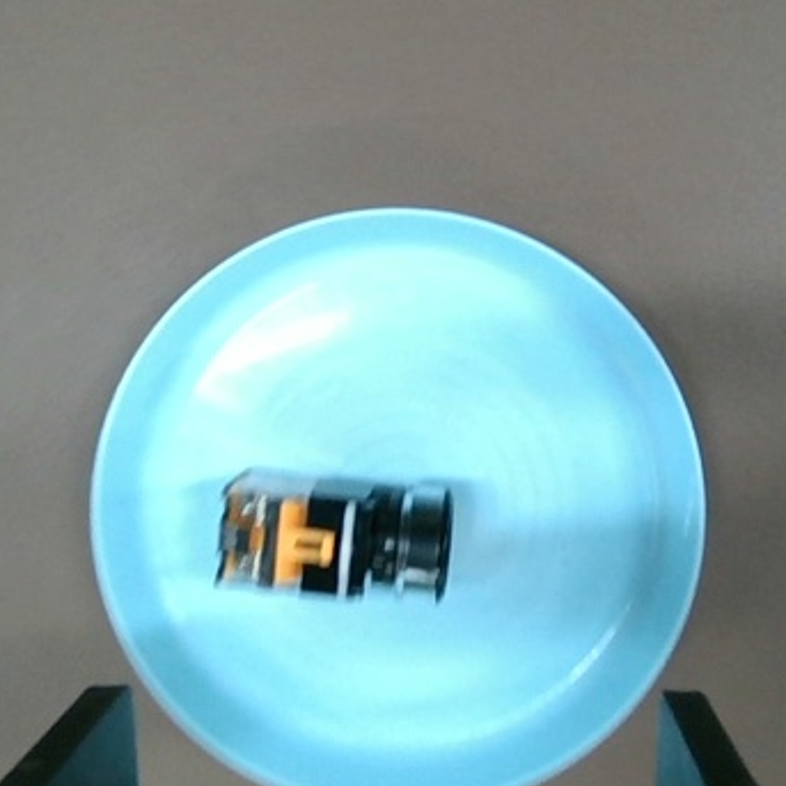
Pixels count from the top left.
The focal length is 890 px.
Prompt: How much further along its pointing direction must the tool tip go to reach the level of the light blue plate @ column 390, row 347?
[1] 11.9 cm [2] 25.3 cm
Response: 1

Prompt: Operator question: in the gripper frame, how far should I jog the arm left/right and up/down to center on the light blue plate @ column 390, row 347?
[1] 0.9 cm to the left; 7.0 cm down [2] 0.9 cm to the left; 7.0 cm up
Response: 2

